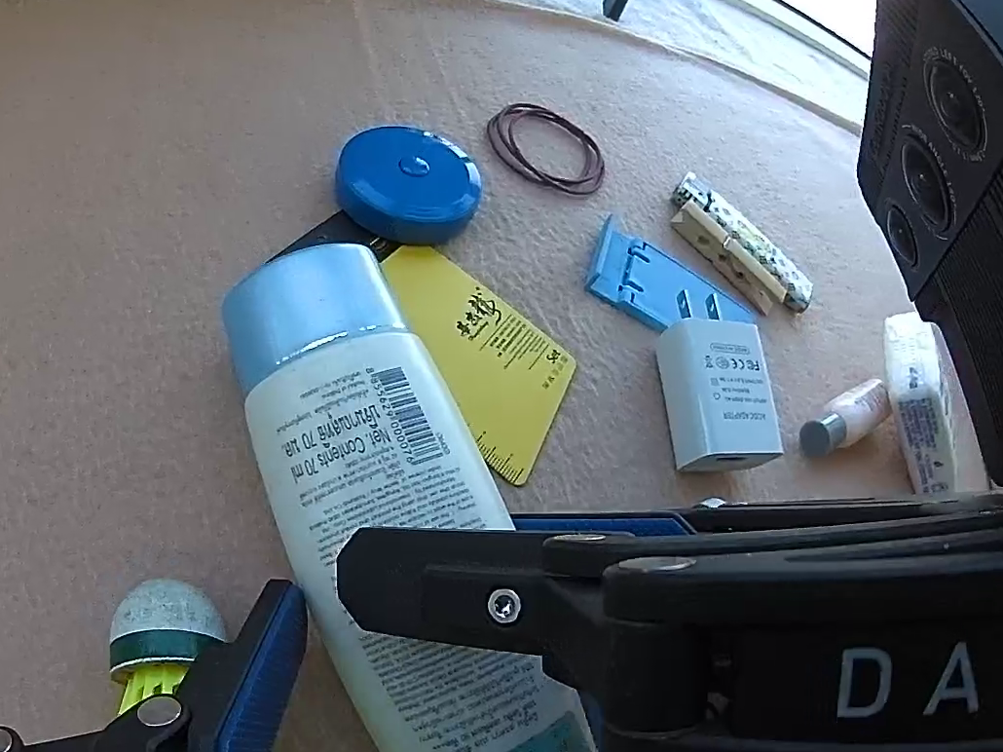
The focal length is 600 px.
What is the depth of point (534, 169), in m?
0.218
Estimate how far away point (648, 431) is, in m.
0.188
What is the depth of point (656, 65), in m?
0.305
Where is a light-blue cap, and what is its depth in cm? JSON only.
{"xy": [311, 297], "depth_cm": 13.0}
